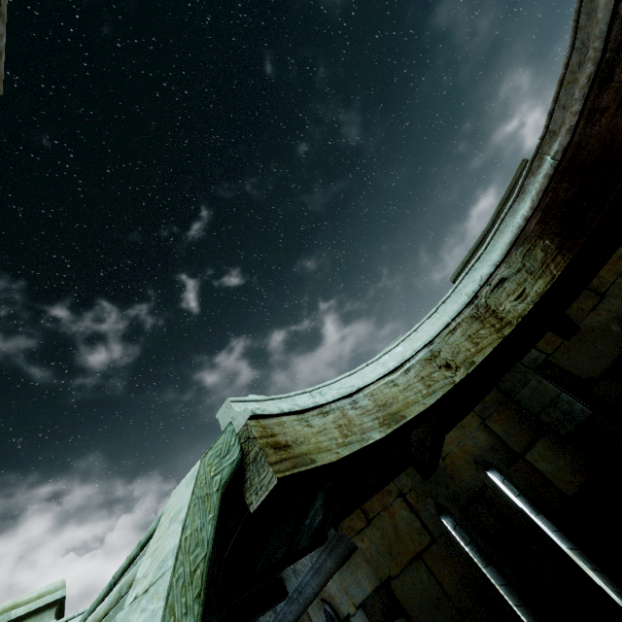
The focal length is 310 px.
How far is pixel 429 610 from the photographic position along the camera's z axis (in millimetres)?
3592

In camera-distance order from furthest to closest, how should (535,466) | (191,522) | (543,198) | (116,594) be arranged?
(535,466) → (543,198) → (116,594) → (191,522)

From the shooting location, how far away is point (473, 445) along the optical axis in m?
4.62

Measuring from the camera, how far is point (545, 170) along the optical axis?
7.67 ft

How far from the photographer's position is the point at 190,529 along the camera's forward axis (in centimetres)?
131

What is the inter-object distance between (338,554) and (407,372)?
10.6ft

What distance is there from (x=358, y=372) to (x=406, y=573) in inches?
117

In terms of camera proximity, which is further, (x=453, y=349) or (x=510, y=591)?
(x=510, y=591)

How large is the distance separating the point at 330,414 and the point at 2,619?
307 cm

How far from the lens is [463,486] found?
14.4 feet

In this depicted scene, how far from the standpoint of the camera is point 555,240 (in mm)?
2402

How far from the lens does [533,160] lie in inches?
97.2

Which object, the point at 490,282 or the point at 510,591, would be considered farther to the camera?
the point at 510,591

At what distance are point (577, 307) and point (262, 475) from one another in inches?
197

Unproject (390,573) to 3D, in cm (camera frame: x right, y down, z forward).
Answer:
(98, 326, 386)

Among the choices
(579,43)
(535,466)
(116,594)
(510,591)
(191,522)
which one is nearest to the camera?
(191,522)

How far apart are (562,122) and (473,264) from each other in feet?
3.85

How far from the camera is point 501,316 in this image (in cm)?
261

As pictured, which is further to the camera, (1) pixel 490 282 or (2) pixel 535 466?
(2) pixel 535 466

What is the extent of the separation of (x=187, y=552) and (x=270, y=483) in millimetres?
549

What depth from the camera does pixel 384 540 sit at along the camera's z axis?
13.5ft

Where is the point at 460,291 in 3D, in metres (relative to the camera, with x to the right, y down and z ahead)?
(1.41, -0.19, 2.94)

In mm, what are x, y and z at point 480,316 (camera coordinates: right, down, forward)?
(1479, 47, 2713)
